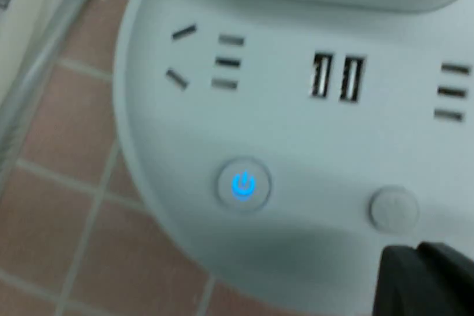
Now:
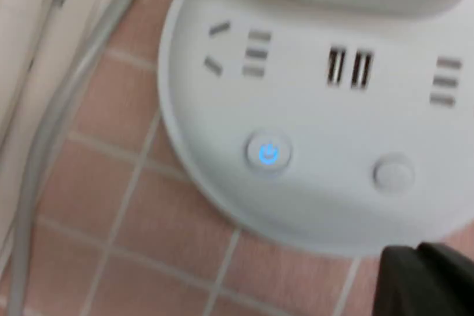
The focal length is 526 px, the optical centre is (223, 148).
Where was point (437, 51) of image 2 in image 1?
[440, 54]
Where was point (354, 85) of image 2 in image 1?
[343, 98]
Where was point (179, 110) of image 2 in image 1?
[137, 136]
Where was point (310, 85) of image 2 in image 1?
[291, 98]
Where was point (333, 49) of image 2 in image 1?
[318, 54]
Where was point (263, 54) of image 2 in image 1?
[236, 62]
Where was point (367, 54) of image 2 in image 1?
[358, 59]
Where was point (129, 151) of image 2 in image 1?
[86, 180]
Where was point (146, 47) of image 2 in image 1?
[102, 59]
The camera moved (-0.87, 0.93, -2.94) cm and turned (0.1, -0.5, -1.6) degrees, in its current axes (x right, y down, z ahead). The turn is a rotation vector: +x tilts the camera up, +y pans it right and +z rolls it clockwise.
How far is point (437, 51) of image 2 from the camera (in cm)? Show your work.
In image 1: (440, 54)
Lens distortion: small
With the camera's turn undone = (440, 54) rotated by (-0.1, 0.5, 1.6) degrees = (448, 61)
Shift in x = 448 − 437 = 11 px
Pixels from centre = 448 − 223 = 225 px
Depth = (focal length × move right − pixels from centre × move ahead) ÷ shift = (526 × (-0.87) − 225 × (-2.94)) ÷ 11 = (-457.62 − (-661.5)) ÷ 11 = 203.88 ÷ 11 = 18.5 cm
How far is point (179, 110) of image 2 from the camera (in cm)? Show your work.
In image 1: (137, 136)
Lens distortion: small
With the camera's turn undone = (137, 136) rotated by (-0.1, 0.5, 1.6) degrees = (142, 135)
Shift in x = 142 − 179 = -37 px
Pixels from centre = 142 − 223 = -81 px
Depth = (focal length × move right − pixels from centre × move ahead) ÷ shift = (526 × (-0.87) − (-81) × (-2.94)) ÷ (-37) = (-457.62 − 238.14) ÷ (-37) = -695.76 ÷ (-37) = 18.8 cm
